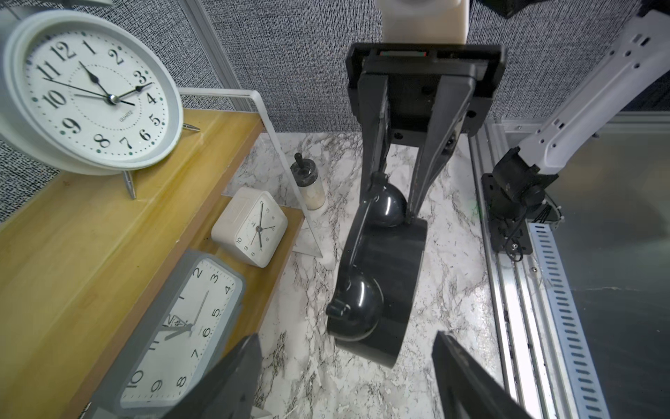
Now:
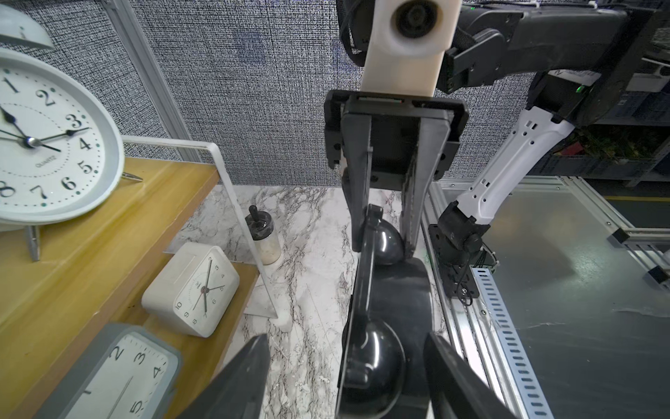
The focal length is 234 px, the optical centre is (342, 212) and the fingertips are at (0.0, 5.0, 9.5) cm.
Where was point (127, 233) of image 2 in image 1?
[193, 178]
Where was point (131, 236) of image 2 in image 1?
[196, 180]
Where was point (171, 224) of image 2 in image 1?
[225, 171]
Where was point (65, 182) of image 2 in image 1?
[142, 134]
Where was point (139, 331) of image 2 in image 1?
[212, 258]
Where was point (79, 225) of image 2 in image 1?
[157, 170]
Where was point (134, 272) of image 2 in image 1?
[200, 211]
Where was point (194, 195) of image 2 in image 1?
[242, 143]
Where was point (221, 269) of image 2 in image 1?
[272, 212]
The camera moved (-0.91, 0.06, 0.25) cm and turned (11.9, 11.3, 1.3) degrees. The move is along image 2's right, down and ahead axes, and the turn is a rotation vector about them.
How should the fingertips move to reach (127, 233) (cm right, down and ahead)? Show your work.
In image 1: (193, 178)
Lens distortion: small
With the camera's turn undone = (193, 178) rotated by (-11.9, -11.3, -1.3) degrees = (119, 230)
Shift in x = 119 - 127 = -8 px, too small to triangulate
Depth by eye ≈ 18.5 cm
Right of the camera ≈ -17.1 cm
Down from the camera ≈ 1.5 cm
From the fingertips = (right, down, depth) - fingertips = (-17.1, 1.5, 18.5) - (0.0, 5.0, 9.5) = (-17.1, -3.5, 9.0) cm
Would the fingertips close on that exact spot? no
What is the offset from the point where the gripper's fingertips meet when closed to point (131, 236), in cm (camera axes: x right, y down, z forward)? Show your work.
In image 1: (196, 180)
Lens distortion: small, but non-square pixels can throw off triangulation
Depth by eye ≈ 18.3 cm
Right of the camera ≈ -16.6 cm
Down from the camera ≈ 1.7 cm
From the fingertips = (right, down, depth) - fingertips = (-16.6, 1.7, 18.3) - (0.0, 5.0, 9.5) = (-16.6, -3.3, 8.8) cm
Would the fingertips close on that exact spot? no
